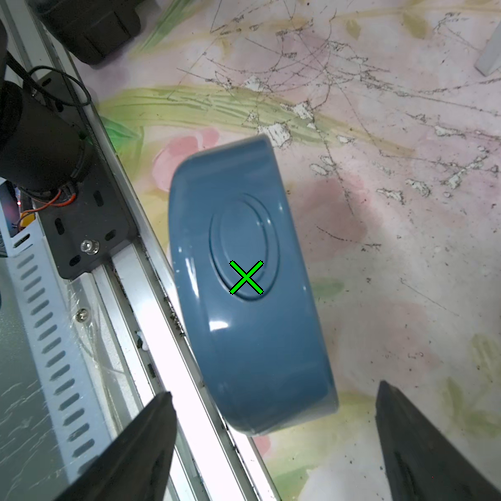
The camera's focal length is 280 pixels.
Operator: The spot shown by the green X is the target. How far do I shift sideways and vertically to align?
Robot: Left: 0.9 centimetres, up: 4.4 centimetres.
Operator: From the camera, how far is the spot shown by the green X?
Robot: ~8.1 centimetres.
